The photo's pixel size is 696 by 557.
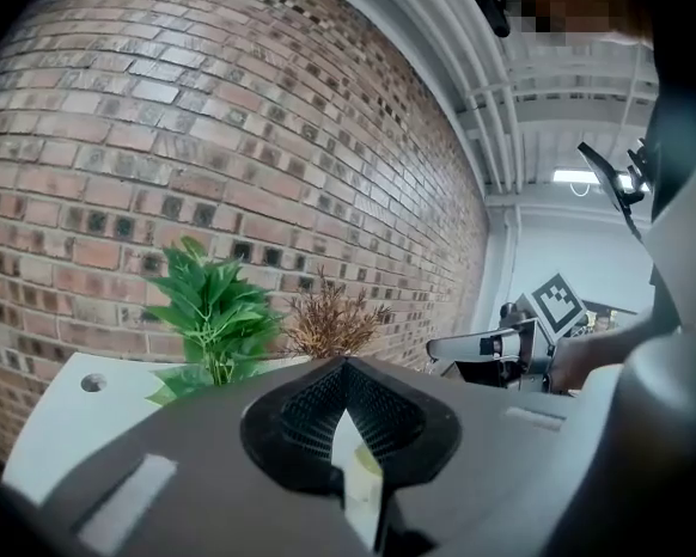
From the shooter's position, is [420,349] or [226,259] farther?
[420,349]

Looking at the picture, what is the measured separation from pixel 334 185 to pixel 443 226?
89.9 centimetres

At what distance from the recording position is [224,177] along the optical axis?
12.17 inches

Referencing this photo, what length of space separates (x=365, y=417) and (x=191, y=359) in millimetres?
274

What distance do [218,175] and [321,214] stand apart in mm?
279

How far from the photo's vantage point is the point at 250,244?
38.1 centimetres

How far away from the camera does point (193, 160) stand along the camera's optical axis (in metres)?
0.256

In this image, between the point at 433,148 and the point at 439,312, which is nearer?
the point at 433,148

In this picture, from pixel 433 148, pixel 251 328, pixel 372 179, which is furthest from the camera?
pixel 433 148

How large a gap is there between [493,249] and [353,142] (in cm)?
323.3

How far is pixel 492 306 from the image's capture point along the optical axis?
252.1 centimetres

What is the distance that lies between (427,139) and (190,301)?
1240 mm

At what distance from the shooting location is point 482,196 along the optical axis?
1.995m

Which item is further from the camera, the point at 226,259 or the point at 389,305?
the point at 389,305

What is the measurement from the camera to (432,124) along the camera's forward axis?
0.858 meters

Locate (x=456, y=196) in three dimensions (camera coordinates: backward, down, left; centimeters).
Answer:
(-122.3, -63.7, -85.1)

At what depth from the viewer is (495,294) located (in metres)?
2.509

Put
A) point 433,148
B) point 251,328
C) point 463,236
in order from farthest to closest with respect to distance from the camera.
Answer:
1. point 463,236
2. point 433,148
3. point 251,328

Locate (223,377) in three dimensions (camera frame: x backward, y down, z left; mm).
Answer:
(-212, 146, 181)

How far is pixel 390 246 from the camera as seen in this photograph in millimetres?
734

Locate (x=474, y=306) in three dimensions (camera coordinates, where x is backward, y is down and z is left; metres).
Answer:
(-2.503, 0.448, -1.977)

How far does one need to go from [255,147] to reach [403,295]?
32.71 inches

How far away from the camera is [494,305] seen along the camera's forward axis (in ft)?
7.489
